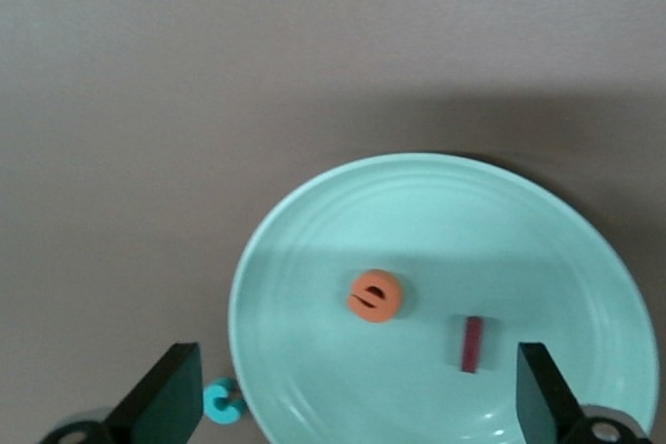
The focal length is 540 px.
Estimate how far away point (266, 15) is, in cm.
25.5
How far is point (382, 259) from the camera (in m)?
0.261
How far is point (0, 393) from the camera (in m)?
0.350
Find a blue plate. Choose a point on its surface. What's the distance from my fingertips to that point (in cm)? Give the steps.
Where the fingertips would meet: pixel (361, 354), depth ≈ 16.4 cm
Blue plate: pixel (352, 397), depth ≈ 28.0 cm
Forward = object depth − fingertip depth = 28.0 − 16.4 = 11.6 cm
Right of the fingertips ≈ -1.2 cm
Down from the fingertips ≈ 6.7 cm
Straight-line distance = √(forward² + right² + down²) = √(11.6² + (-1.2)² + 6.7²) = 13.4 cm
